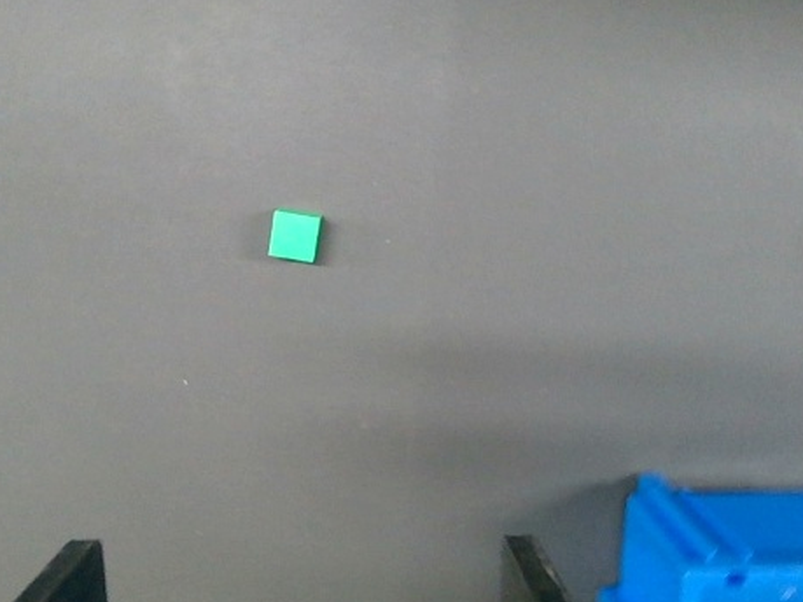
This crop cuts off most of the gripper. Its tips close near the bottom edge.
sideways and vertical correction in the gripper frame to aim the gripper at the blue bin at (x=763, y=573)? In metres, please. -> right by 0.290 m; down by 0.130 m
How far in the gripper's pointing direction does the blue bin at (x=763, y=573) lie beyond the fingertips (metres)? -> approximately 0.280 m
